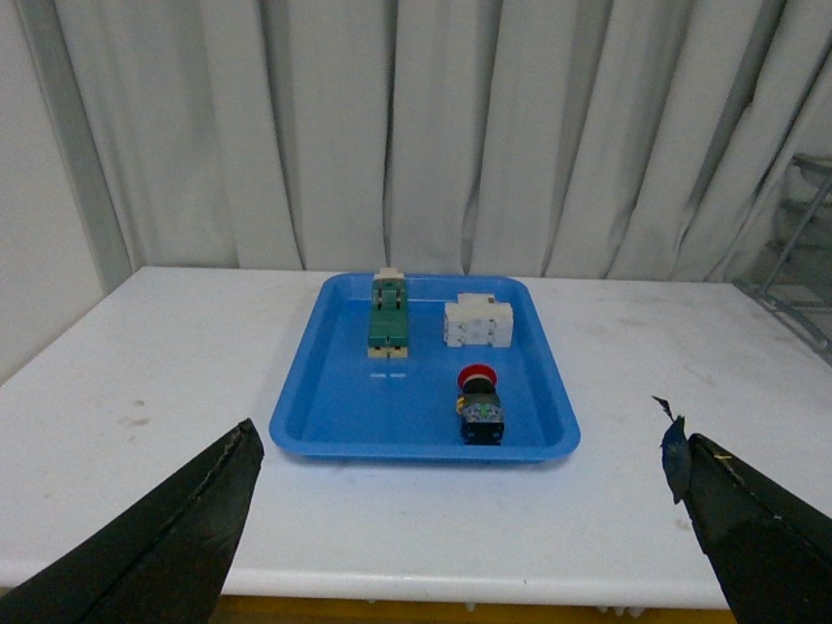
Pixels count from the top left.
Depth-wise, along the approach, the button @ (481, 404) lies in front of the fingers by 28cm.
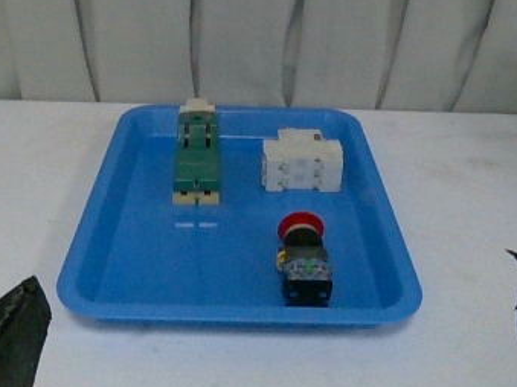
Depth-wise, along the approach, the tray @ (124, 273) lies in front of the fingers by 30cm.
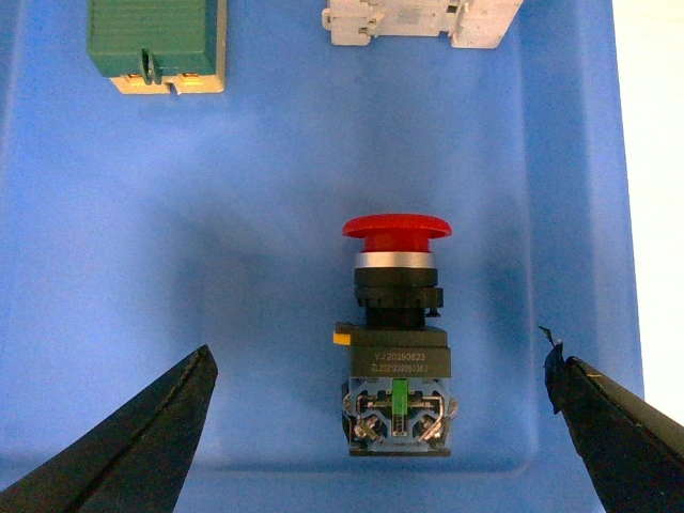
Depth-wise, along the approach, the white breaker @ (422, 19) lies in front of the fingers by 12cm.
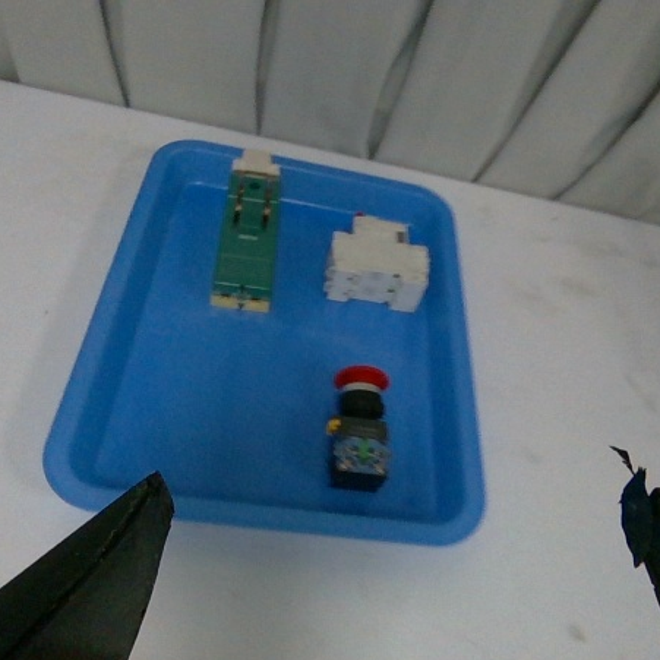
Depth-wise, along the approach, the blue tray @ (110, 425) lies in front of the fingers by 22cm.
